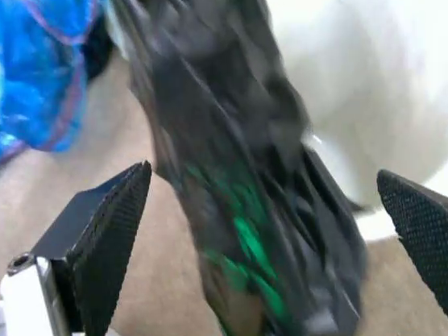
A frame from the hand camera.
the trash bin near column 392, row 76 z-depth = 11 inches.
the spot at column 392, row 17 z-depth = 11 inches.
the spot at column 91, row 183 z-depth = 22 inches.
the spot at column 90, row 135 z-depth = 23 inches.
the spot at column 402, row 102 z-depth = 11 inches.
